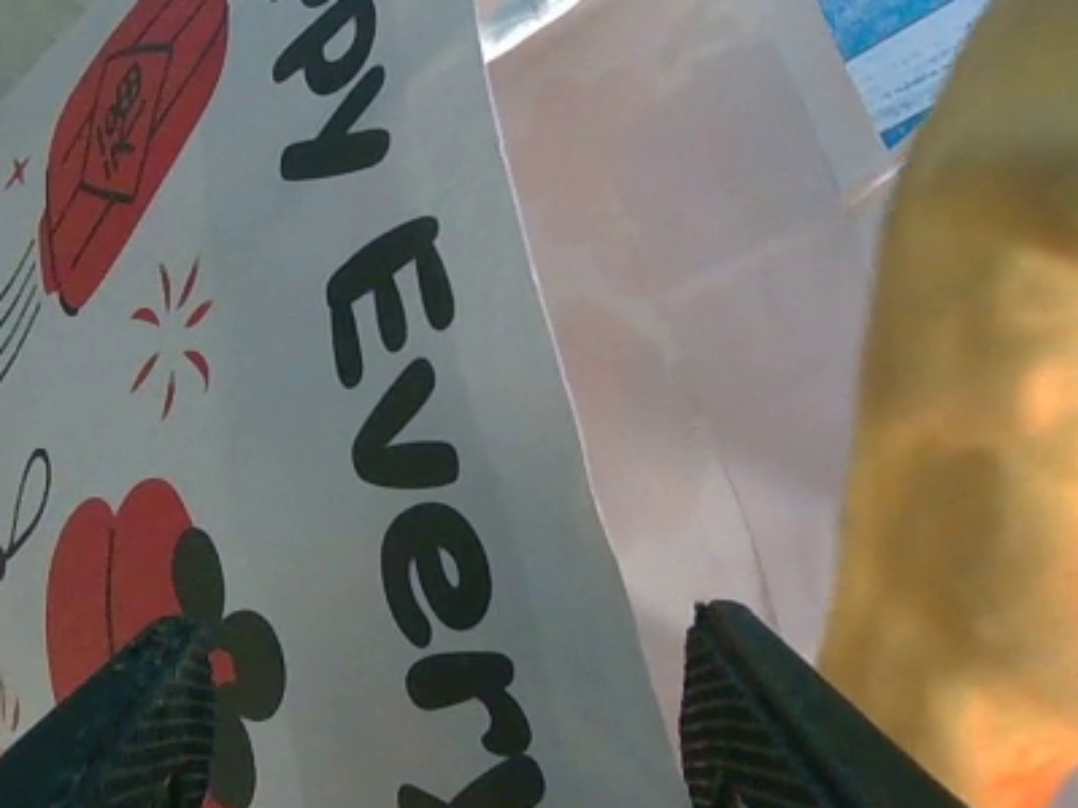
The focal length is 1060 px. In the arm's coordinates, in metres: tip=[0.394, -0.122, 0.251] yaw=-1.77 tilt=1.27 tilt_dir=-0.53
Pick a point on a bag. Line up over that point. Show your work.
Bag: at (198, 349)
Where the gripper would land: (446, 664)
Gap right in the picture ≈ -0.010 m
Gap up in the picture ≈ 0.046 m
Picture right, in the arm's axes = (cos(yaw), sin(yaw)) = (cos(-1.77), sin(-1.77)) = (-0.198, -0.980)
Picture up, in the arm's axes = (-sin(yaw), cos(yaw)) = (0.980, -0.198)
Move = gap right * picture right + gap up * picture up = -0.010 * (-0.198, -0.980) + 0.046 * (0.980, -0.198) = (0.047, 0.001) m
Goal = tip + move = (0.394, -0.122) + (0.047, 0.001) = (0.441, -0.121) m
Distance to move = sqrt(0.047^2 + 0.001^2) = 0.047 m
Lined up before the move (within 0.02 m)? 0.047 >= 0.02, so no
